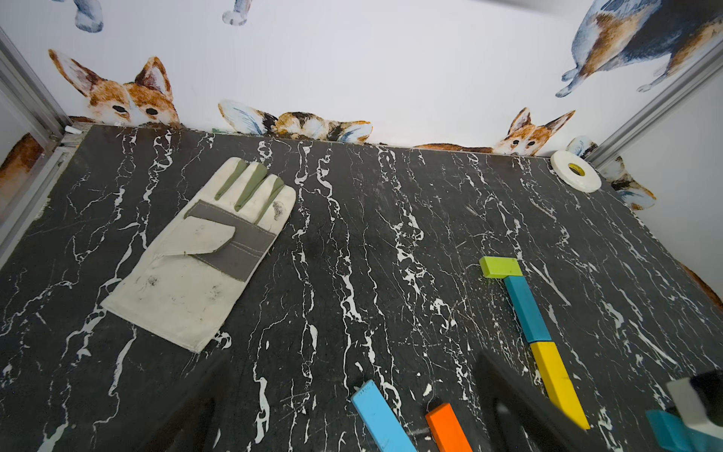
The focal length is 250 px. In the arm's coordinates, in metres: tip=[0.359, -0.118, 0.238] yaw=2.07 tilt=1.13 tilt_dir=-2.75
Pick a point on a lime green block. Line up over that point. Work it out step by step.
Lime green block: pixel (498, 267)
Where the gripper would land: (307, 403)
Error right in the image ≈ 0.282 m
Error up in the image ≈ 0.170 m
Image right, in the arm's axes = (cos(yaw), sin(yaw)) = (cos(2.07), sin(2.07)) = (-0.479, 0.878)
Image up, in the arm's axes = (-sin(yaw), cos(yaw)) = (-0.878, -0.479)
Move = error right · image right + error up · image up = 0.282 · (-0.479, 0.878) + 0.170 · (-0.878, -0.479) = (-0.284, 0.166) m
New position = tip + move = (0.359, -0.118) + (-0.284, 0.166) = (0.075, 0.048) m
Length of the move = √((-0.284)² + 0.166²) = 0.329 m
Lined up already (within 0.02 m)? 0.329 ≥ 0.02, so no
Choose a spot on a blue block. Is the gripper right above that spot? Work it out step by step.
Blue block: pixel (388, 432)
Where the gripper would land: (307, 403)
Error right in the image ≈ 0.083 m
Error up in the image ≈ -0.023 m
Image right, in the arm's axes = (cos(yaw), sin(yaw)) = (cos(2.07), sin(2.07)) = (-0.479, 0.878)
Image up, in the arm's axes = (-sin(yaw), cos(yaw)) = (-0.878, -0.479)
Move = error right · image right + error up · image up = 0.083 · (-0.479, 0.878) + (-0.023) · (-0.878, -0.479) = (-0.020, 0.084) m
New position = tip + move = (0.359, -0.118) + (-0.020, 0.084) = (0.339, -0.034) m
Length of the move = √((-0.020)² + 0.084²) = 0.086 m
Lined up (within 0.02 m)? 0.086 ≥ 0.02, so no
